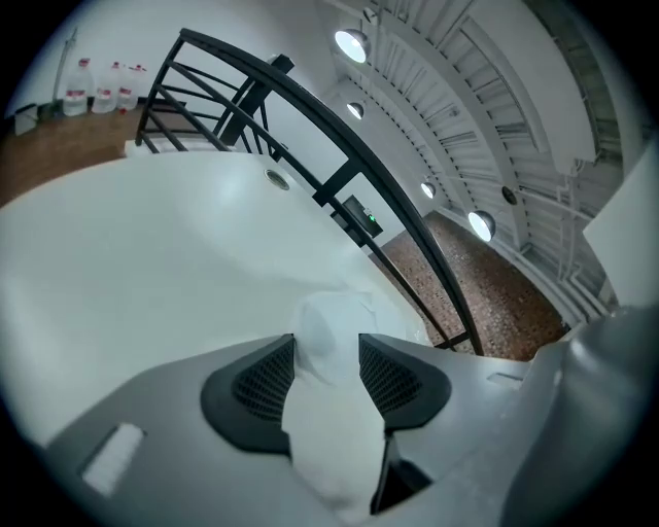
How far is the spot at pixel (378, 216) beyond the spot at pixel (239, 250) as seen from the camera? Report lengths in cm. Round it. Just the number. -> 611
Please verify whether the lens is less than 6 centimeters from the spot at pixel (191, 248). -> nope
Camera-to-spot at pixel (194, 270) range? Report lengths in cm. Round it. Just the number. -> 11
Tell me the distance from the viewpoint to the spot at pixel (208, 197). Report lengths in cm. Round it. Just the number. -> 16
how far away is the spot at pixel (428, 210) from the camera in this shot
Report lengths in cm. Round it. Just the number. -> 571
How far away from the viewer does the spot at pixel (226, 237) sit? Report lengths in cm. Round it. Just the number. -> 15
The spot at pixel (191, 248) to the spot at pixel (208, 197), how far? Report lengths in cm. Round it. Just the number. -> 8
